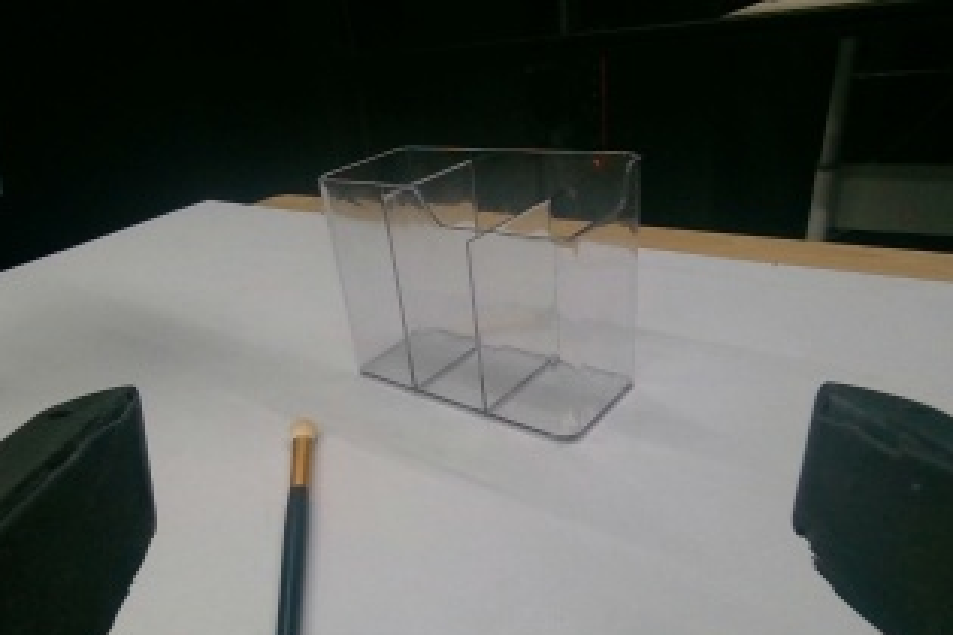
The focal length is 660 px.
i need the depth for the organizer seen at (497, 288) The depth is 25.1 cm.
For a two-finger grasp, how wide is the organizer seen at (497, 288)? Around 13.3 cm, I'd say.
